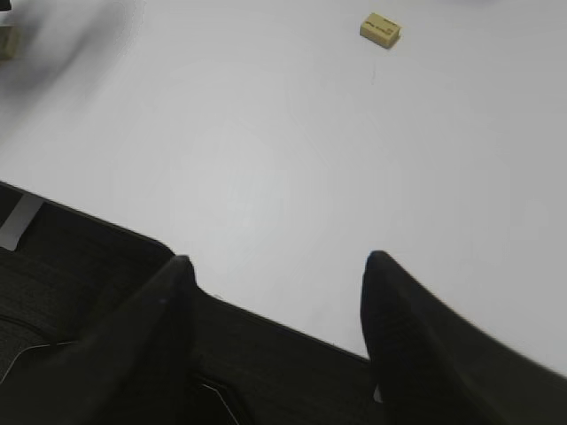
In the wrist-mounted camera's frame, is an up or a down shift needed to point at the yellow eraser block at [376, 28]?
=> Needs to go up.
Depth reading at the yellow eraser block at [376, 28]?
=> Roughly 39.7 cm from the viewpoint.
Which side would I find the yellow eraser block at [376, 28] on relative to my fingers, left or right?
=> For the yellow eraser block at [376, 28], it's right.
